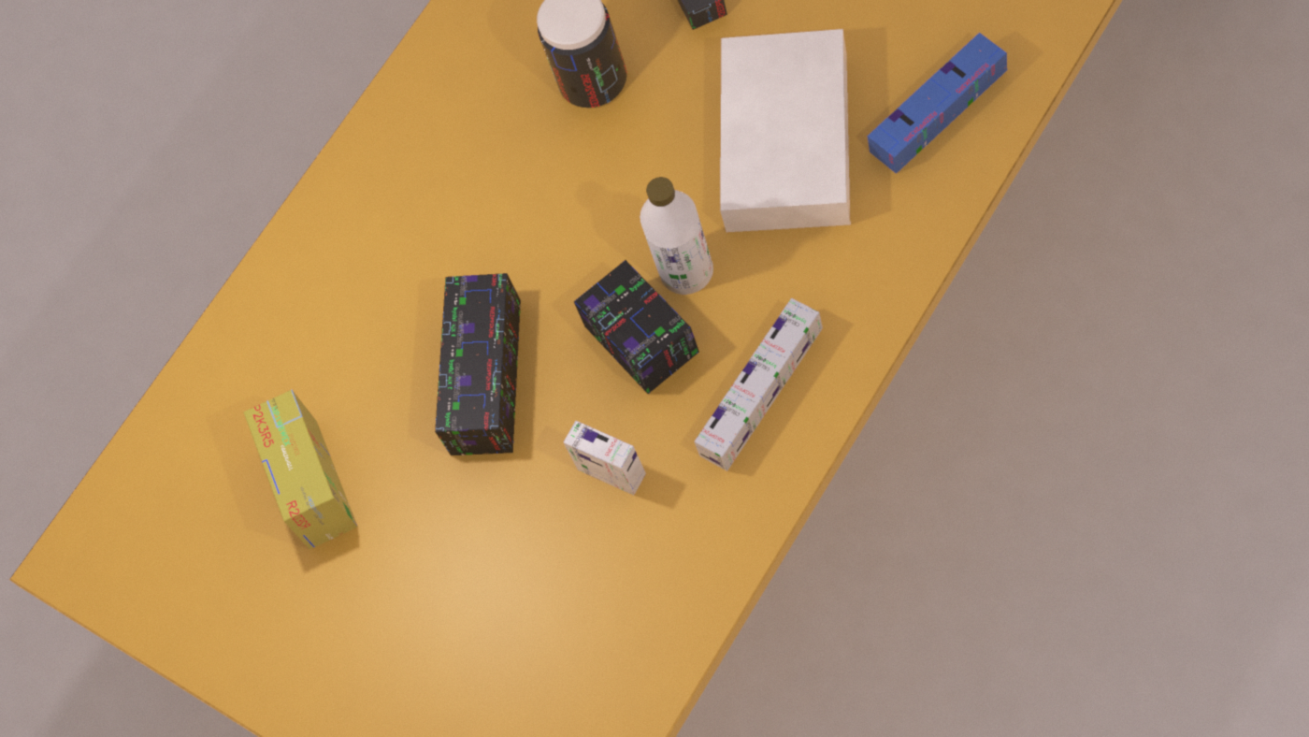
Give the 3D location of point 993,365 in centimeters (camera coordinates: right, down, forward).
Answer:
(48.5, -0.5, 300.4)

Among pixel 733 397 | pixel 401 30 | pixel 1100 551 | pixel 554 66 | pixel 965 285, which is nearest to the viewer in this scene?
pixel 733 397

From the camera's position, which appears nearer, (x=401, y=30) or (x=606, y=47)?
(x=606, y=47)

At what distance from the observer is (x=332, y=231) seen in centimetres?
254.8

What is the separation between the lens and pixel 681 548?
230.5 cm

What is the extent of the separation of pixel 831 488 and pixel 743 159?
0.690 m

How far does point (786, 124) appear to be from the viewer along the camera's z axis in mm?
2442

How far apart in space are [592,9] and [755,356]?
18.06 inches

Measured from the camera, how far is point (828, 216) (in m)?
2.418

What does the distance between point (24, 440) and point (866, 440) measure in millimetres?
1286

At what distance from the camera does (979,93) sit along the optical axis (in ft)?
8.117

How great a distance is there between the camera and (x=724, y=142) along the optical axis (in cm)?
244.6

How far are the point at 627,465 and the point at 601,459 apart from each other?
0.099ft

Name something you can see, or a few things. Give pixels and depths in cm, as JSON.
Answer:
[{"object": "box", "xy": [478, 365], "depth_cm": 235.8}, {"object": "bottle", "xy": [675, 238], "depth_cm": 231.1}]

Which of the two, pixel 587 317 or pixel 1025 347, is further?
pixel 1025 347

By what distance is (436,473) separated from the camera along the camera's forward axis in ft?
7.844

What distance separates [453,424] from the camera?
2332mm

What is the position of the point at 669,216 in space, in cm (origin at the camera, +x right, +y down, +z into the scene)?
(1.7, -16.6, 229.3)
